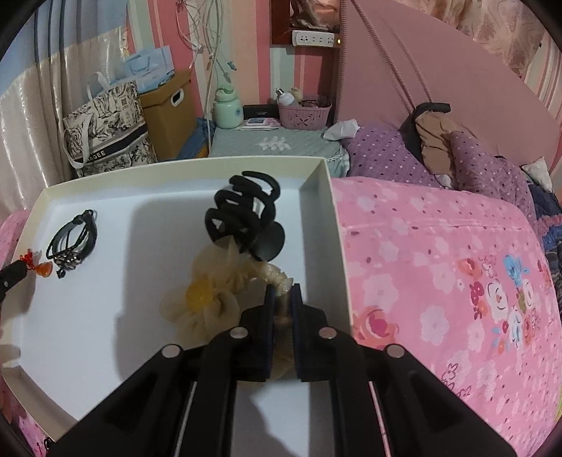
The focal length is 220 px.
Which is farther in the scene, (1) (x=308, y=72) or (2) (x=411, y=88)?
(1) (x=308, y=72)

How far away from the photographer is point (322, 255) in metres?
0.139

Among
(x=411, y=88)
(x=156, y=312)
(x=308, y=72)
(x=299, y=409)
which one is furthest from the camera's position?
(x=308, y=72)

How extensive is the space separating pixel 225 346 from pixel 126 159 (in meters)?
0.618

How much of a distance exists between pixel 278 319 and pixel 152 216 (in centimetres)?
13.5

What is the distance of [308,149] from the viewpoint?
0.701 meters

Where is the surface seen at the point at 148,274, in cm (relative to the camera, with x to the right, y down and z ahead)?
(-9.5, 3.2, 13.7)

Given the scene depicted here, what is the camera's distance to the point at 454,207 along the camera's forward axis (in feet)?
0.566

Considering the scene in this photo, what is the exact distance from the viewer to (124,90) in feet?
1.244

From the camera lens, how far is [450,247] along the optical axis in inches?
5.62

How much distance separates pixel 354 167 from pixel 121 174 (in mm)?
608

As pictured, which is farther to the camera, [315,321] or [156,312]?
[156,312]

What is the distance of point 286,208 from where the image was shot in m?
0.168

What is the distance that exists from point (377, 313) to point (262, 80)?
0.873 m

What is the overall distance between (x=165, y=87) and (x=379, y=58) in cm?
69.4

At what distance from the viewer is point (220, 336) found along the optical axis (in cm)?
7.2

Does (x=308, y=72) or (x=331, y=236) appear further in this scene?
(x=308, y=72)

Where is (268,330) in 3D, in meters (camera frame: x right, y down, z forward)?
(-0.005, 0.038, 0.076)

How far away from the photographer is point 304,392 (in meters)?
0.100

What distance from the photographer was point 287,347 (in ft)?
0.319

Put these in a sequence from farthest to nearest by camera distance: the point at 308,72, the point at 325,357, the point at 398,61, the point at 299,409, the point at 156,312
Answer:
the point at 308,72 → the point at 398,61 → the point at 156,312 → the point at 299,409 → the point at 325,357

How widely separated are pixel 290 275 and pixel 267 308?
5.3 centimetres

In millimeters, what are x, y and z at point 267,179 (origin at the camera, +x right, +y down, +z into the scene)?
(-8, -27, 123)
